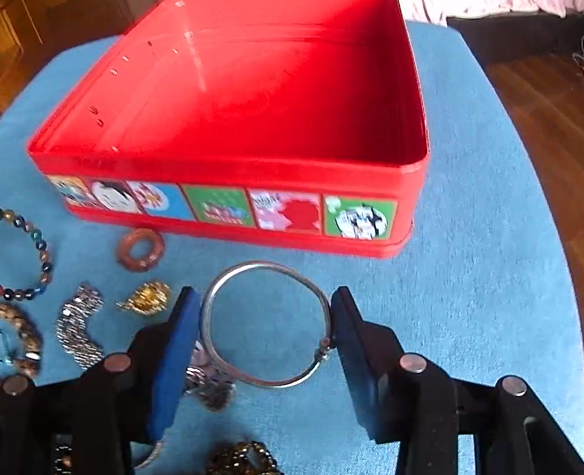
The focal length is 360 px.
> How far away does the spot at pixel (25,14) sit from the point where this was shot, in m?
~1.331 m
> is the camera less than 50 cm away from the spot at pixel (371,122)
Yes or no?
yes
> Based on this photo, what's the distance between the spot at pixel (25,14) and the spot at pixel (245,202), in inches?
~91.1 in
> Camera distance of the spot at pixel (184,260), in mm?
~195 mm
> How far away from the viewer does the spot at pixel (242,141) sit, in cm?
~24.5 cm
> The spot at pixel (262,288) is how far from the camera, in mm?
~183 mm
